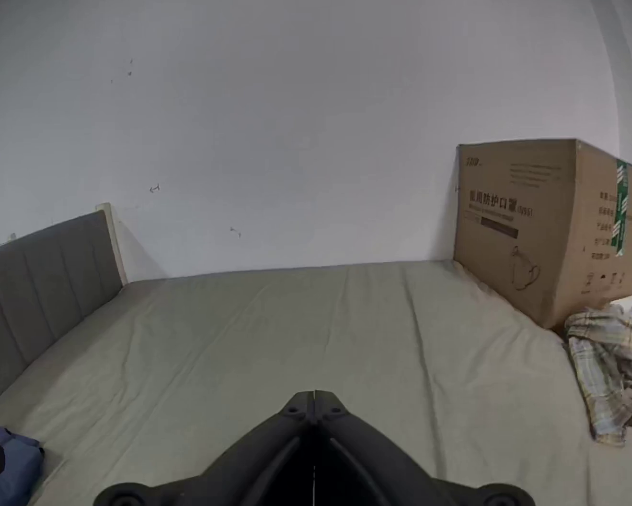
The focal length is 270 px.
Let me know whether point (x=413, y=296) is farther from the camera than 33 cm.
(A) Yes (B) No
(A)
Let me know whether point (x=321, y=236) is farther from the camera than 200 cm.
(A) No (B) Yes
(A)
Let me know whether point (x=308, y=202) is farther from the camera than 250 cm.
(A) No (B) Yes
(A)
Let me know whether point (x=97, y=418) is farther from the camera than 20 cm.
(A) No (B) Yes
(B)
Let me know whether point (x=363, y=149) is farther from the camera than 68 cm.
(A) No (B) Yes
(B)
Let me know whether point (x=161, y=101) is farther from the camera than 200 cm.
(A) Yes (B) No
(B)
